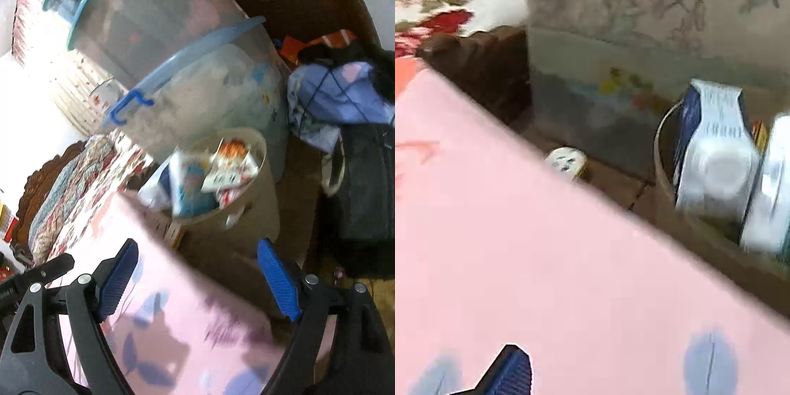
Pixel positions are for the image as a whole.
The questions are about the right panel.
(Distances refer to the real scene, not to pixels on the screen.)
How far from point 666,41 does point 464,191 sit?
25.7 centimetres

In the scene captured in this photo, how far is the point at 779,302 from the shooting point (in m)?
0.274

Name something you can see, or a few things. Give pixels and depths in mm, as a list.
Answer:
- pink blanket (476, 260): 236 mm
- white-and-teal box (778, 188): 260 mm
- beige waste bin (747, 271): 256 mm
- blue-and-white box (715, 159): 246 mm

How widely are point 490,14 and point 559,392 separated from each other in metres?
0.581

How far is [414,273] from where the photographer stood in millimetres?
229

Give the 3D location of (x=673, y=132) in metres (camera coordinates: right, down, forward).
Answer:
(0.063, -0.052, 0.339)

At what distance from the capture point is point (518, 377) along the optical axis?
0.340ft

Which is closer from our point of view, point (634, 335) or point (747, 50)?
point (634, 335)

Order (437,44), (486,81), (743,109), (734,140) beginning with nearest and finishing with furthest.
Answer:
1. (734,140)
2. (743,109)
3. (437,44)
4. (486,81)

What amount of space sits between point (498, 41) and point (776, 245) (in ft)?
1.502

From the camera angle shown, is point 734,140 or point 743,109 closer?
point 734,140

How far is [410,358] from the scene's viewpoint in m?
0.194

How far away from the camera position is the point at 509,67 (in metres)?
0.599

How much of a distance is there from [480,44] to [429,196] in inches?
12.91

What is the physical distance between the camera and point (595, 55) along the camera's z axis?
1.570ft

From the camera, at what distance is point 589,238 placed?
0.800ft

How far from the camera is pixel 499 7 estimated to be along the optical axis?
631mm

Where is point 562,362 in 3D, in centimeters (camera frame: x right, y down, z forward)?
(-1.6, 7.7, 19.6)
